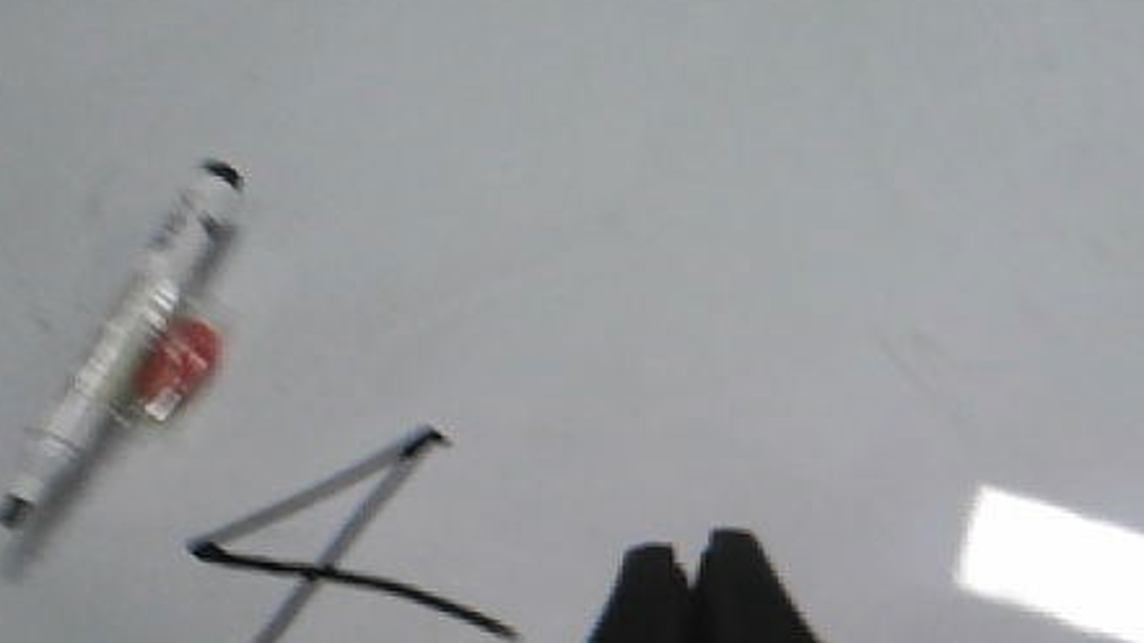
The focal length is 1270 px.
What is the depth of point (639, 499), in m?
0.314
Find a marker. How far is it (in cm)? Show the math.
Location: (68, 436)
Endpoints: (10, 525), (233, 170)
Span in pixels = √((233 - 10)² + (525 - 170)²) = 419 px
Real span ≈ 12.2 cm
Distance = focal length × real span / span in pixels = 1270 × 12.2 / 419 = 37.0 cm
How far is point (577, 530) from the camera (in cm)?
31.1
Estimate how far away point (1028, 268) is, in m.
0.336
